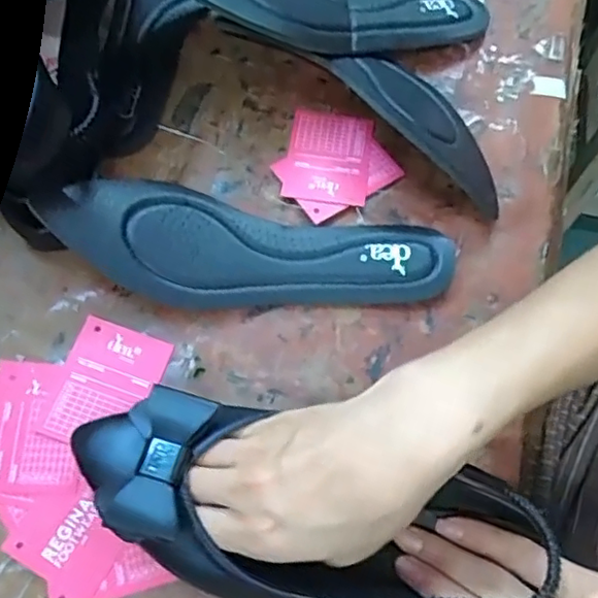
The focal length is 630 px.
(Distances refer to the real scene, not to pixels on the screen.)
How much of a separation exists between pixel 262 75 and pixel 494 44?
0.576 feet

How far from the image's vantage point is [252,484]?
29.5 centimetres

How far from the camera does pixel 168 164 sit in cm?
43.6

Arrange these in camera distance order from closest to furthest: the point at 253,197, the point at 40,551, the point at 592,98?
the point at 40,551 < the point at 253,197 < the point at 592,98

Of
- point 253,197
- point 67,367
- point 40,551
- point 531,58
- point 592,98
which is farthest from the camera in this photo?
point 592,98

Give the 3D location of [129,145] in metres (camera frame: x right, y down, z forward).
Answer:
(-0.117, -0.106, 0.435)

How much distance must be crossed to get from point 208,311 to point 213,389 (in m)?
0.048

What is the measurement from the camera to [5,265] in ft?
1.305

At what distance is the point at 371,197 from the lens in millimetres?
420

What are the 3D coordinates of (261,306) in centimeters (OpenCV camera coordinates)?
(-2.3, 0.5, 39.0)

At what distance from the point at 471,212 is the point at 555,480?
0.178 metres

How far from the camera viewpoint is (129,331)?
0.383 metres

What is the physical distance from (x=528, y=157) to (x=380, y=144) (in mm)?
100

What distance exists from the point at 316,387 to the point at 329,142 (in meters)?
0.172

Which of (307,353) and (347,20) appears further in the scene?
(347,20)

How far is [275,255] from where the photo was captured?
39.6 centimetres

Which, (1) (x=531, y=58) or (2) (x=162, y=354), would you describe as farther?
(1) (x=531, y=58)

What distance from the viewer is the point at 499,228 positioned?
40.9cm

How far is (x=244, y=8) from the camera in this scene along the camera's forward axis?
38.4 centimetres

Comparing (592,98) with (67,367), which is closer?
(67,367)

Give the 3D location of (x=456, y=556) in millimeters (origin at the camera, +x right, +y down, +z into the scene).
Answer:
(79, 129, 317)

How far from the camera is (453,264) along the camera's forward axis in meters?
0.395

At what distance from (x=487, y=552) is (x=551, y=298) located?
0.131 m
